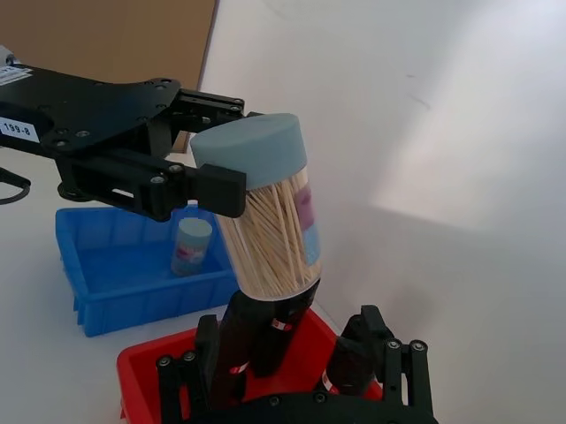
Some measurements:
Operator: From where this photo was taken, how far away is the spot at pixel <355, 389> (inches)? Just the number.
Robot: 13.0
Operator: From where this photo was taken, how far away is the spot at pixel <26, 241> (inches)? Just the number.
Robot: 19.4
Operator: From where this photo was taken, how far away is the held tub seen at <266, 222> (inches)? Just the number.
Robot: 6.0
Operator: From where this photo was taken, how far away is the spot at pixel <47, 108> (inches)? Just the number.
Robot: 6.1
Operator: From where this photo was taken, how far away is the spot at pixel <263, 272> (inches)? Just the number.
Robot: 6.5
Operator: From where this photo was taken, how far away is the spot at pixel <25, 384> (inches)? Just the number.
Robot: 13.3
